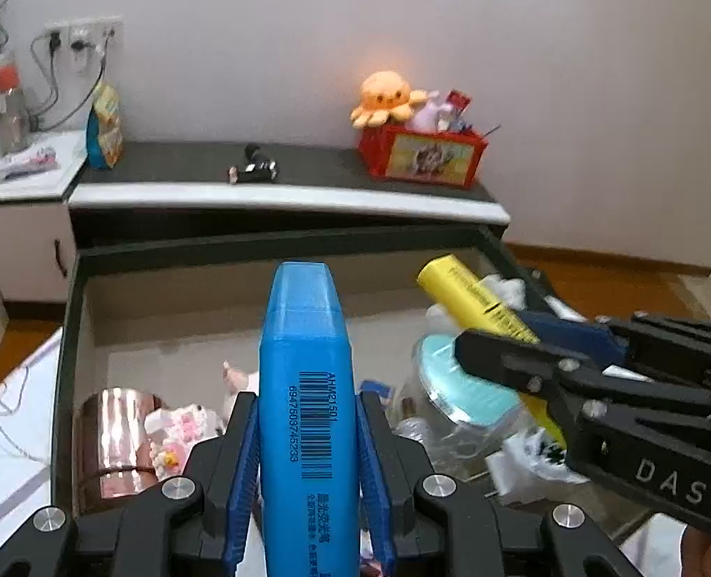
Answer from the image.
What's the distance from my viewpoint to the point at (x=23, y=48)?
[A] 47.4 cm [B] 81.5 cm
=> B
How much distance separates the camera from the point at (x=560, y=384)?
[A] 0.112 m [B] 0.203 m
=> A
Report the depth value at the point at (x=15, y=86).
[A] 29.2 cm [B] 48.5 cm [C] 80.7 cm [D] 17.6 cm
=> C
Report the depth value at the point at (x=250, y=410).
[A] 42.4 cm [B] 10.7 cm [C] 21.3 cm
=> B
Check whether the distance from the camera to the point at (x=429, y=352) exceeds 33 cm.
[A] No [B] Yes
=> A
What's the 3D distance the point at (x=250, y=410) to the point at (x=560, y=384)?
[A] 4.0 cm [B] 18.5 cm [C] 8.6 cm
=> C
